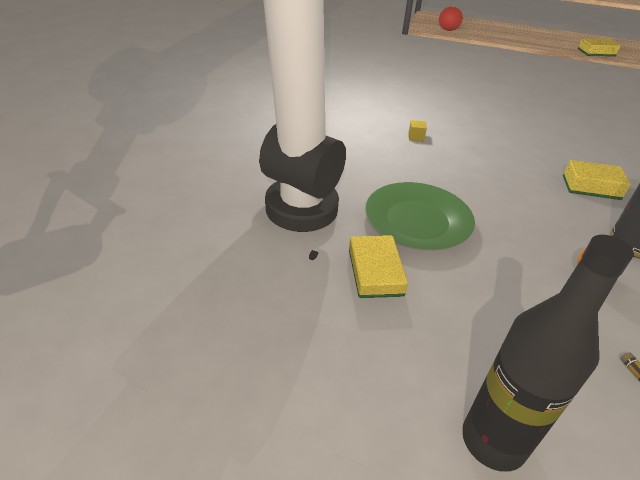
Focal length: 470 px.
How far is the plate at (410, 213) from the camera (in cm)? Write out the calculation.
True size ≈ 19.4 cm
Endpoints: (366, 202), (473, 229)
Apparent size = √((473 − 366)² + (229 − 202)²) = 110 px
Distance = focal length × true size / apparent size = 470 × 19.4 / 110 = 82.9 cm
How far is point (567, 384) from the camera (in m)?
0.408
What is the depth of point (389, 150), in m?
1.043
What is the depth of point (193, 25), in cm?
161.7
